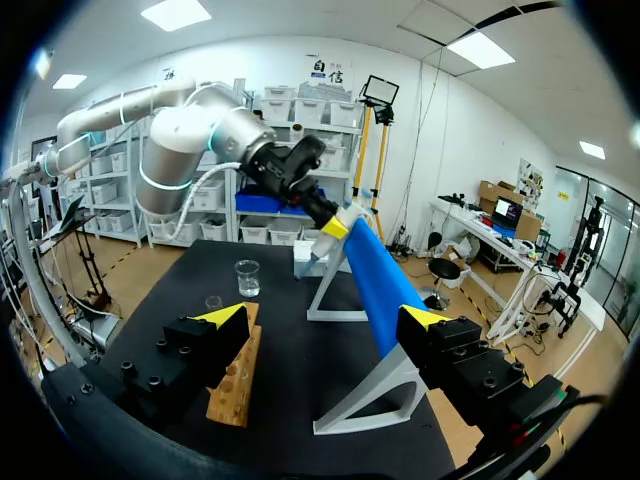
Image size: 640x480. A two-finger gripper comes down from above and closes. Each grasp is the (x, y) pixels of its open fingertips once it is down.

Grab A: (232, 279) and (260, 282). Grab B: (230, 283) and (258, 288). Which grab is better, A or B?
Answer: A

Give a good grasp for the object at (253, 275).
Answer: [[232, 276], [263, 274]]

